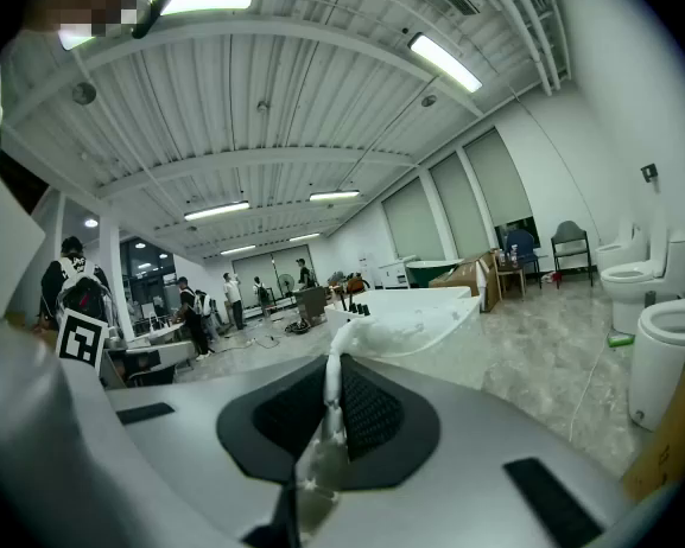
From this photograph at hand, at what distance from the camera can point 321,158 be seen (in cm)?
248.7

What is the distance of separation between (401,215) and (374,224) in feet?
3.399

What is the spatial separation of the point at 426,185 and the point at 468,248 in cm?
161.7

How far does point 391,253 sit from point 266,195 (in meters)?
3.613

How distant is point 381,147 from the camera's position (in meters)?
2.853

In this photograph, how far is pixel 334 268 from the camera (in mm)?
5923

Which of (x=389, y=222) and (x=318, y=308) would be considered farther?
(x=389, y=222)

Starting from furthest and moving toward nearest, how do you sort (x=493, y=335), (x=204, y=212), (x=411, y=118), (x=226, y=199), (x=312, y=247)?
(x=312, y=247), (x=226, y=199), (x=204, y=212), (x=411, y=118), (x=493, y=335)

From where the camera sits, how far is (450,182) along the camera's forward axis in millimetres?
3124

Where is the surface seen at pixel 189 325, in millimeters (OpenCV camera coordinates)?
(-3157, 1090, 2960)

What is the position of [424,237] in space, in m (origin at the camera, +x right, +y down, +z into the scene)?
(1.989, -0.872, 4.099)

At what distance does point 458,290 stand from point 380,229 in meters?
4.208

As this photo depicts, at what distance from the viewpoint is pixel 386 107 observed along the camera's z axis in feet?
6.167

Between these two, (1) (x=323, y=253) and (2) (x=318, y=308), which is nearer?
(2) (x=318, y=308)

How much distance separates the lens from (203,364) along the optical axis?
2.514 meters

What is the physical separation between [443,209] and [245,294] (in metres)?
5.874

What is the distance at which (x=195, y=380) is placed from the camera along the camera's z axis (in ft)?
6.287

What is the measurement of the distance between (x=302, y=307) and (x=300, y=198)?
2597 millimetres

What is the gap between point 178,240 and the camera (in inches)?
143.01

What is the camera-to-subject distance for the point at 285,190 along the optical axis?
3.509 metres

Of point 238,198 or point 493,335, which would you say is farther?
point 238,198

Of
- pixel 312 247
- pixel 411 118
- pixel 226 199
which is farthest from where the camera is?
pixel 312 247

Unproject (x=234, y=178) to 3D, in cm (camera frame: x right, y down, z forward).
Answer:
(-181.2, -160.6, 251.7)
